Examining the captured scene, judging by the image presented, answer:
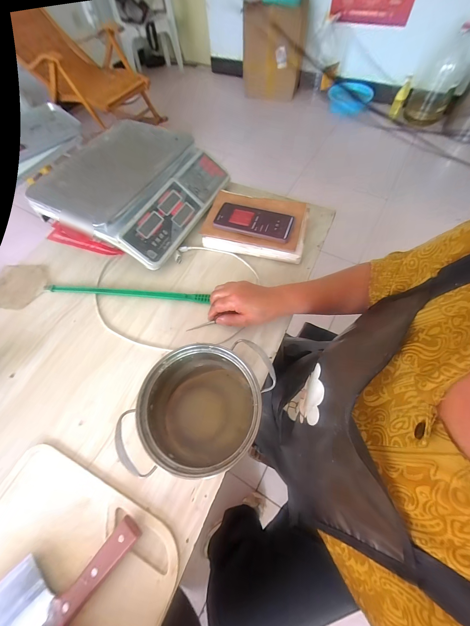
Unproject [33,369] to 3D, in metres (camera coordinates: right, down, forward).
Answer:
(-0.359, 0.100, 0.434)

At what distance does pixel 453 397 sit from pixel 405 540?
0.375ft

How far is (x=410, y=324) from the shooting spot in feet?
0.775

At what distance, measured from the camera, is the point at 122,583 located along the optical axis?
0.956 ft

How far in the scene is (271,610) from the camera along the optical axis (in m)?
0.453

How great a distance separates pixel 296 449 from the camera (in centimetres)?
33.7

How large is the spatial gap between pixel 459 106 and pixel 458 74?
0.658 ft

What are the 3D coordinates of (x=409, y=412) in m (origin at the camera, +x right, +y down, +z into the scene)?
(0.141, 0.080, 0.196)

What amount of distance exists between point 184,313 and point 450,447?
0.388 m

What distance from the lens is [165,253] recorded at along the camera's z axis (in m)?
0.491

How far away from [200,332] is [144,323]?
0.107m

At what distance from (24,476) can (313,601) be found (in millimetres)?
544

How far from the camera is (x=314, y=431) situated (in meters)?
0.305

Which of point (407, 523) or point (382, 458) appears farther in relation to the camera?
point (382, 458)

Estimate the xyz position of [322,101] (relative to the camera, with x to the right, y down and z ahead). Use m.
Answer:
(0.765, -1.856, 2.137)

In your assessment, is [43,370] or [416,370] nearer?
[416,370]

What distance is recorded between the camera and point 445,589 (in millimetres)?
157

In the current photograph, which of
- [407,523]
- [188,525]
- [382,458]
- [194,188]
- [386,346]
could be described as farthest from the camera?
[194,188]

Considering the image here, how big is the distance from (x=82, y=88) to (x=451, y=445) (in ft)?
7.505

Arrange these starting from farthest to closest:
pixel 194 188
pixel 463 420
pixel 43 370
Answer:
pixel 194 188, pixel 43 370, pixel 463 420

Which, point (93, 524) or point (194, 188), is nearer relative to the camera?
point (93, 524)

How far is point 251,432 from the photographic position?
292mm

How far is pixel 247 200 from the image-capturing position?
55.3cm
